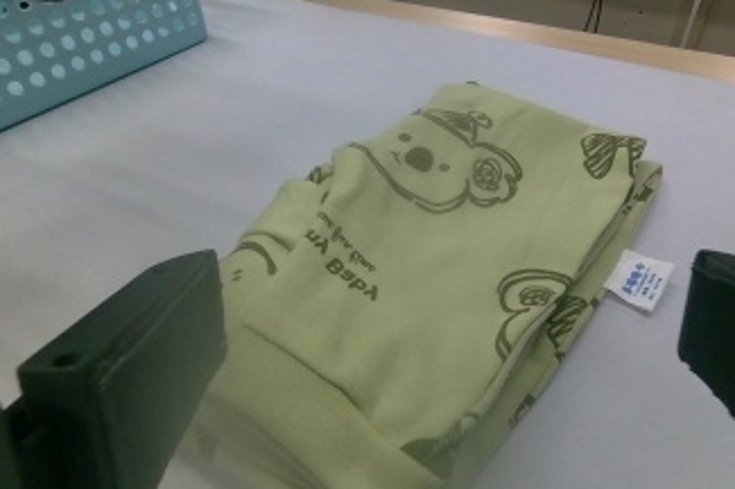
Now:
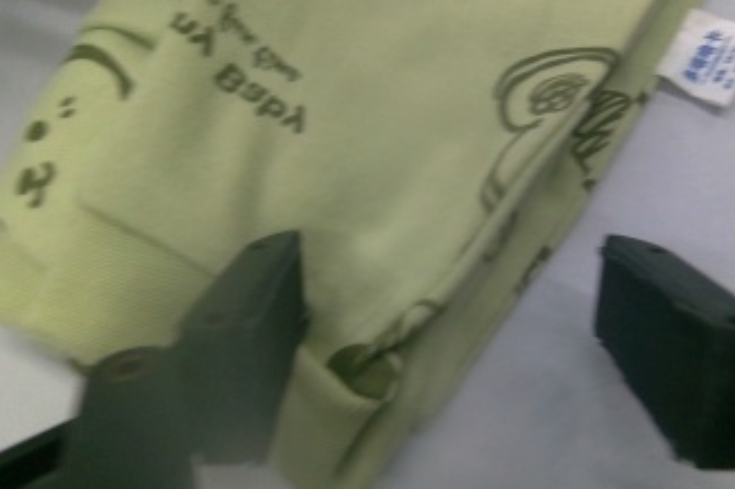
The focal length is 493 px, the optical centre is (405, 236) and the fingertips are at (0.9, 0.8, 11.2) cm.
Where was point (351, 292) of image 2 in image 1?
[417, 401]
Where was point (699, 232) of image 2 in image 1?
[637, 393]
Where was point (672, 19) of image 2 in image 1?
[613, 254]
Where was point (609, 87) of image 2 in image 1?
[571, 294]
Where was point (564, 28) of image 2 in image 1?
[539, 255]
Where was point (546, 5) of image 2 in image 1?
[528, 239]
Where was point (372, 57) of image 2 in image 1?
[419, 262]
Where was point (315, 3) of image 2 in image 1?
[386, 229]
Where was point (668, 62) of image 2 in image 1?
[612, 280]
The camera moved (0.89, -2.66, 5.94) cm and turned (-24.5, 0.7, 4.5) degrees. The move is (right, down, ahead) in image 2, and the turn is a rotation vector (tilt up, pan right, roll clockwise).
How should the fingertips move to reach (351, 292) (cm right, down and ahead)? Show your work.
Same point in image 1: (417, 401)
Lens distortion: small
With the camera's turn undone = (417, 401) rotated by (24.5, -0.7, -4.5) degrees = (415, 183)
Disparity in y = 183 - 292 = -109 px
Pixels from centre = 183 - 236 = -53 px
Depth = (focal length · move down - pixels from centre · move ahead) / disparity = (493 · (-2.66) - (-53) · 5.94) / (-109) = (-1311.38 - (-314.82)) / (-109) = -996.56 / (-109) = 9.1 cm
Right of the camera = (x - centre x) · depth / focal length = (351 - 405) · 9.1 / 493 = -1.0 cm
Down from the camera = (y - centre y) · depth / focal length = (292 - 236) · 9.1 / 493 = 1.0 cm
Offset = (right, down, depth) - fingertips = (-1.0, 1.0, 9.1) - (0.9, 0.8, 11.2) = (-1.9, 0.2, -2.1) cm
Is that point where the fingertips would close? yes
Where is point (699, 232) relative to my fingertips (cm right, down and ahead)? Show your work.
Same point in image 1: (637, 393)
Lens distortion: small
With the camera's turn undone = (637, 393) rotated by (24.5, -0.7, -4.5) degrees = (625, 159)
Disparity in x = 625 - 699 = -74 px
Pixels from centre = 625 - 405 = 220 px
Depth = (focal length · move right - pixels from centre · move ahead) / disparity = (493 · 0.89 - 220 · 5.94) / (-74) = (438.77 - 1306.8) / (-74) = -868.03 / (-74) = 11.7 cm
Right of the camera = (x - centre x) · depth / focal length = (699 - 405) · 11.7 / 493 = 7.0 cm
Down from the camera = (y - centre y) · depth / focal length = (232 - 236) · 11.7 / 493 = -0.1 cm
Offset = (right, down, depth) - fingertips = (7.0, -0.1, 11.7) - (0.9, 0.8, 11.2) = (6.1, -0.9, 0.5) cm
Is that point where the fingertips would close? no
